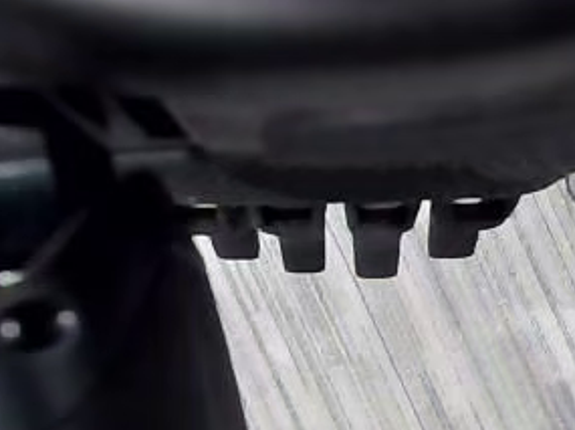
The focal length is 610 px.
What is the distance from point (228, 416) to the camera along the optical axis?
0.069 meters

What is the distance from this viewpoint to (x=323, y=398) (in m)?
0.708

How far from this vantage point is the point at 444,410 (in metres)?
0.670

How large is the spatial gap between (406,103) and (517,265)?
0.643 metres

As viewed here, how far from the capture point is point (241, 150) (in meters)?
0.065

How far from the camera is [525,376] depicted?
0.648m

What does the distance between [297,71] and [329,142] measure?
0.038 ft

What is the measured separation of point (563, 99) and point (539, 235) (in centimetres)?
63.6

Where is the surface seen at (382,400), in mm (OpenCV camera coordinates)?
(113, 218, 690)

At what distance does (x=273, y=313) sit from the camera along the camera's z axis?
72.2 centimetres

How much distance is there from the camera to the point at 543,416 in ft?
2.107

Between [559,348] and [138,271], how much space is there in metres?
0.673

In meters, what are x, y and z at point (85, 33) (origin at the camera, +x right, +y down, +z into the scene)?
(-0.015, -0.014, 0.050)

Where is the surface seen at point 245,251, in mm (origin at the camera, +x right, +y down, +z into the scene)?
(-9, 8, 134)

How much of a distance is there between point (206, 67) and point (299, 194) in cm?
3.4

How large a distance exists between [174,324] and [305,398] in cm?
68.8

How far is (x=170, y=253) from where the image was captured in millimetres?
65

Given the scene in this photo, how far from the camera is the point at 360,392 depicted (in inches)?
27.41
